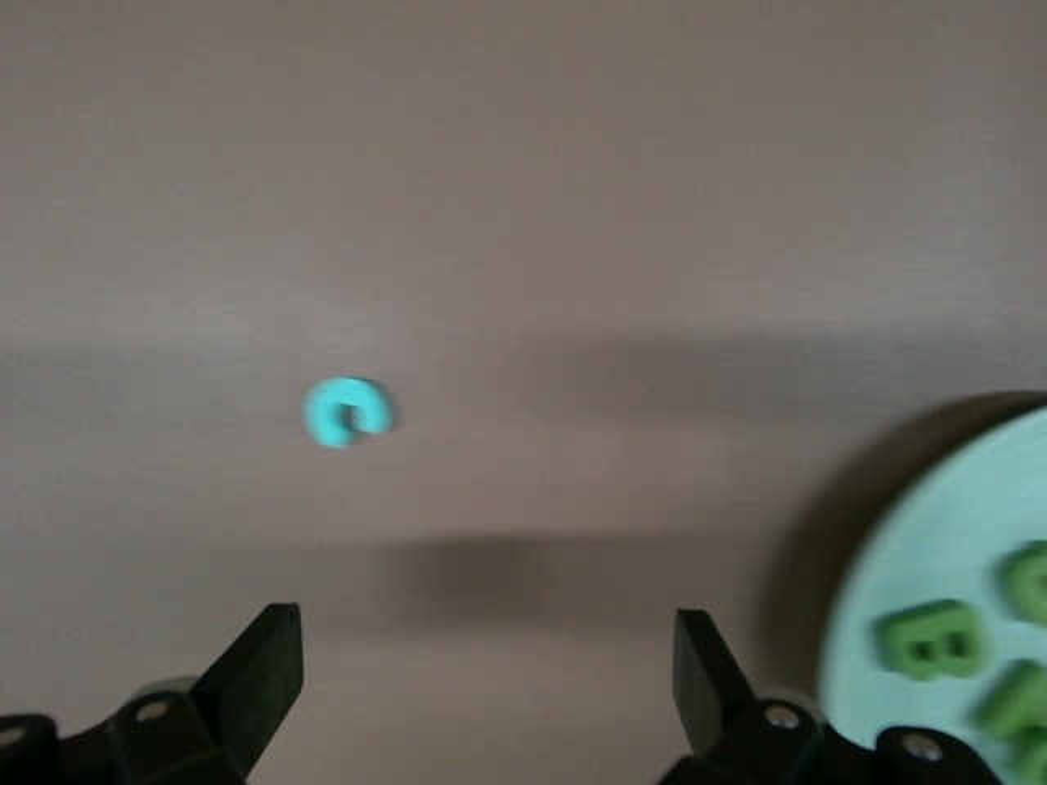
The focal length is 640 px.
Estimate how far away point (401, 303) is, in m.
0.222
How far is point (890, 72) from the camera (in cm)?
21.9
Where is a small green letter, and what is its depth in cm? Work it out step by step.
Position in the image: (928, 641)
Edges: (884, 656), (981, 632)
Size in the image = sqrt((981 - 884)^2 + (656 - 632)^2) = 100 px
Actual size ≈ 3.3 cm
Distance from the camera = focal length * actual size / size in the image = 640 * 3.3 / 100 = 21.1 cm
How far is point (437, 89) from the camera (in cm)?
21.8
